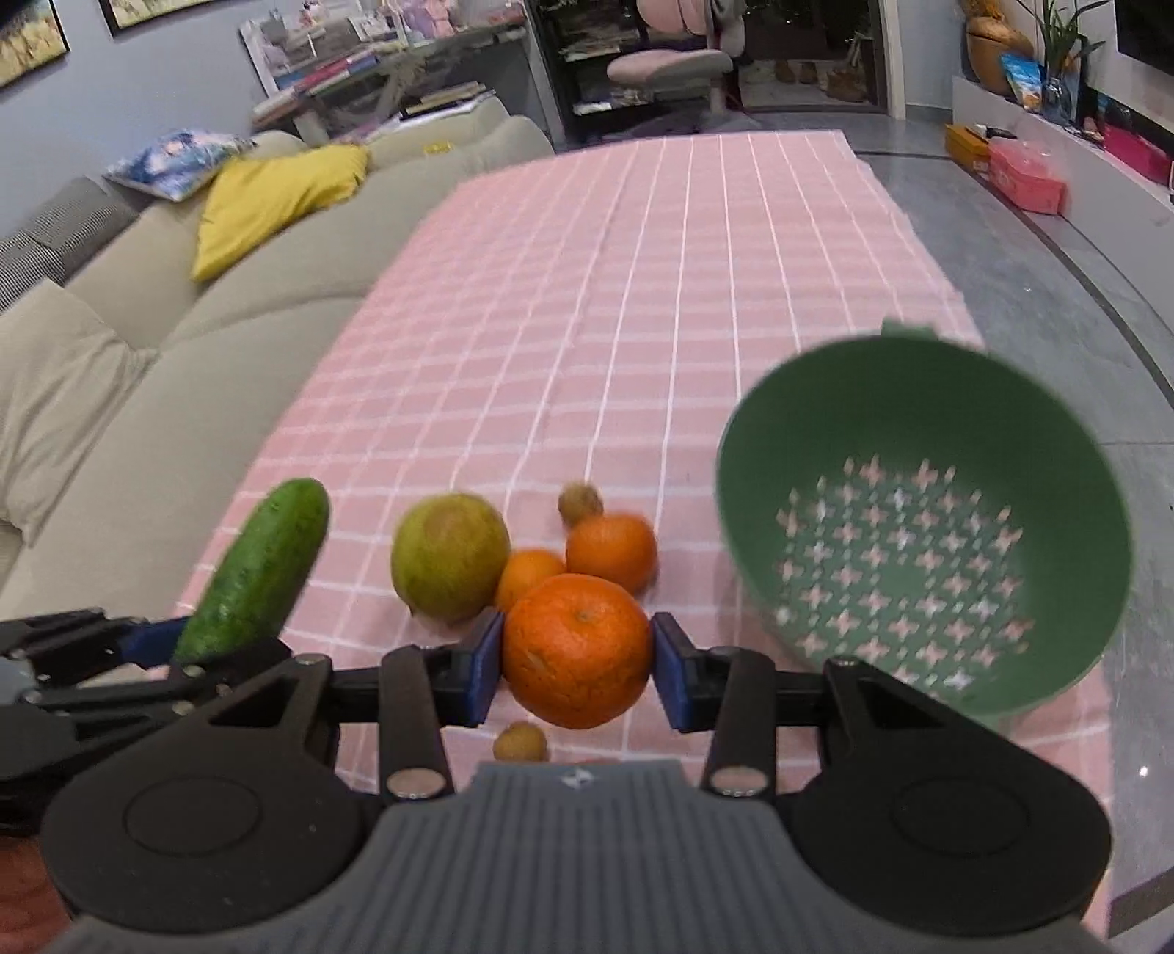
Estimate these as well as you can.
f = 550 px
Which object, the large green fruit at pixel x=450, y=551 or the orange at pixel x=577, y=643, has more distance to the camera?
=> large green fruit
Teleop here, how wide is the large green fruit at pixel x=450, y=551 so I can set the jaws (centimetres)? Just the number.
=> 5.7
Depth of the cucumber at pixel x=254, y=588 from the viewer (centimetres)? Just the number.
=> 17.9
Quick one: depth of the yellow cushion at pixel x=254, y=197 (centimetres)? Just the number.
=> 99.5
